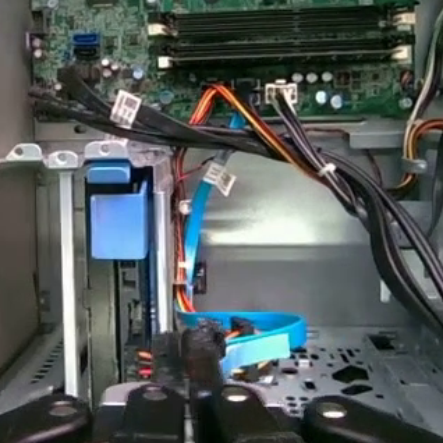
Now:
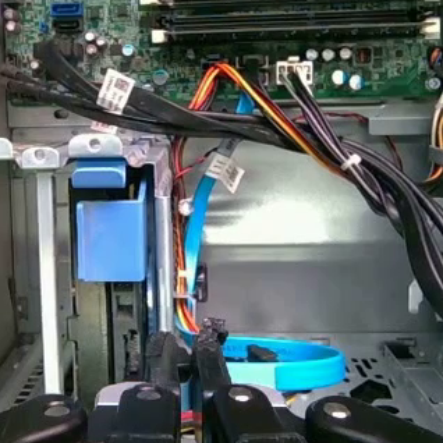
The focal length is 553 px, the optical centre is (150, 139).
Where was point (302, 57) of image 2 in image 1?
[289, 80]
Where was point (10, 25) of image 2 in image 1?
[37, 53]
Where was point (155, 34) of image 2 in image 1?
[161, 60]
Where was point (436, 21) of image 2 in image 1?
[404, 48]
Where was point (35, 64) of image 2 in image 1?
[58, 86]
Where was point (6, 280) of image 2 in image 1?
[31, 274]
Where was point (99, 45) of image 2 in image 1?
[113, 69]
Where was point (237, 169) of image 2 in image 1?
[230, 175]
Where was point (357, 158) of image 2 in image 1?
[332, 166]
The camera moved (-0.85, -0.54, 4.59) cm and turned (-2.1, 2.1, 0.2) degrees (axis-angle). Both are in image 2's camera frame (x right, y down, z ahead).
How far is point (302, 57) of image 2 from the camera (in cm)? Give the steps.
In image 1: (289, 80)
Lens distortion: small
Corrected for the turn = (289, 80) rotated by (2.1, -2.1, -0.2) degrees = (268, 60)
Shift in x = 268 − 302 = -34 px
Pixels from centre = 268 − 150 = 118 px
Depth = (focal length × move right − pixels from centre × move ahead) / shift = (553 × (-0.85) − 118 × 4.59) / (-34) = (-470.05 − 541.62) / (-34) = -1011.67 / (-34) = 29.8 cm
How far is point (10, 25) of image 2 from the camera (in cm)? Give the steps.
In image 1: (37, 53)
Lens distortion: small
Corrected for the turn = (37, 53) rotated by (2.1, -2.1, -0.2) degrees = (15, 32)
Shift in y = 32 − 25 = 7 px, too small to triangulate
Estimated depth ≈ 30.7 cm
